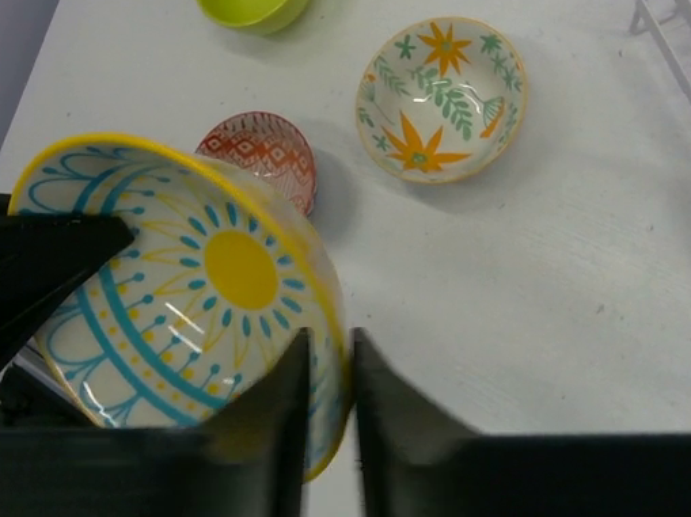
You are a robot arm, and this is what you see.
The distance from the camera to the spot at (x=103, y=97) is 0.556 metres.
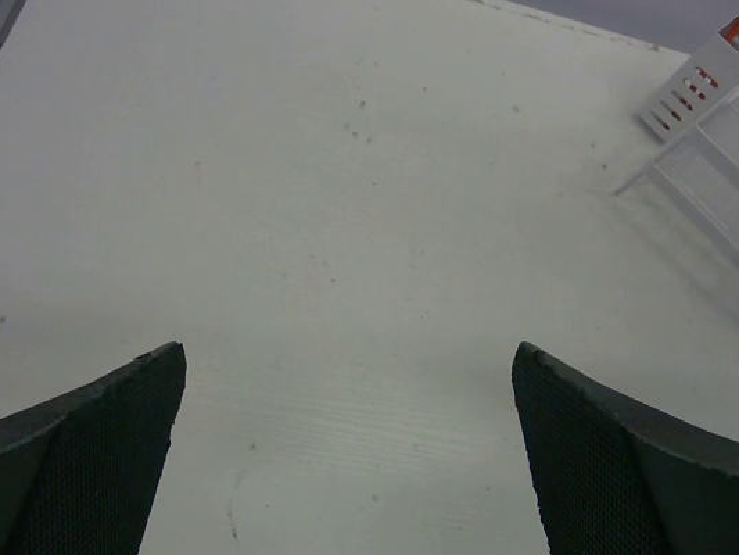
The distance from the camera to the spot at (x=440, y=490) is 0.385 metres.
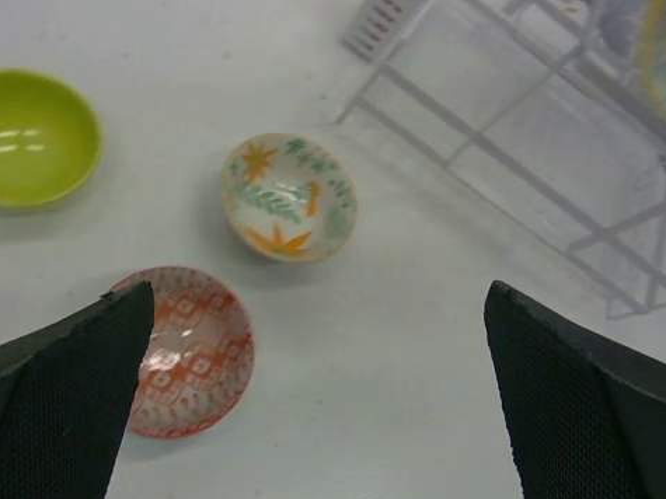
The distance from the camera to the spot at (x=516, y=21) is 0.674 metres.
